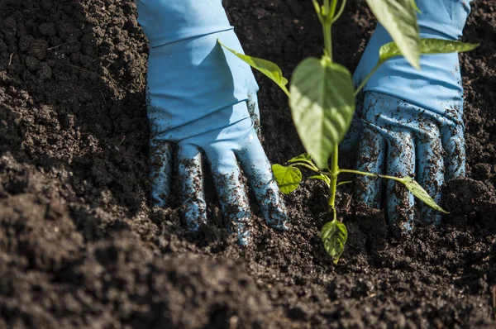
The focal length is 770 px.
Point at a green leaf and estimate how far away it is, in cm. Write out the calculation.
Position in the image: (321, 106)
Opposite edges: (321, 168), (322, 58)
Apparent size = √((322 − 321)² + (168 − 58)²) = 110 px
Real size ≈ 8.0 cm
Depth = focal length × real size ÷ apparent size = 770 × 8.0 ÷ 110 = 56.0 cm
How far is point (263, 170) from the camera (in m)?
0.733
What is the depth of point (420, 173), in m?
0.756
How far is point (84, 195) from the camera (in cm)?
67.6
